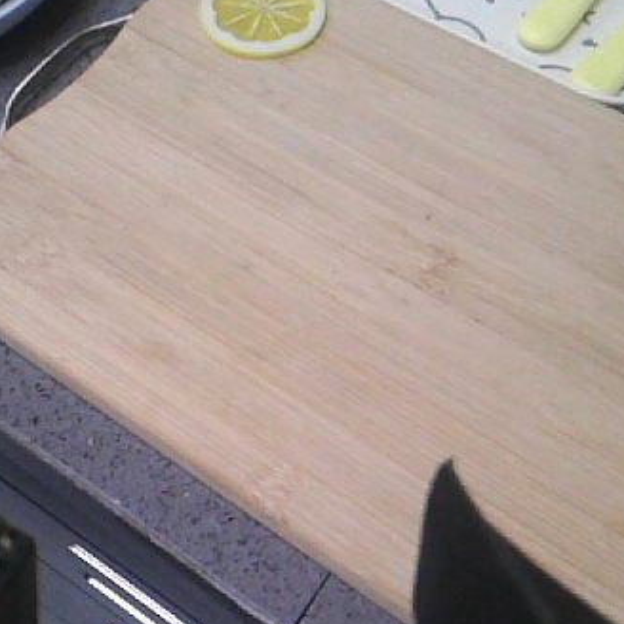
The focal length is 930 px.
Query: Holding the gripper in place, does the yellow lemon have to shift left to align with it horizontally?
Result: yes
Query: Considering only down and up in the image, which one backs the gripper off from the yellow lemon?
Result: down
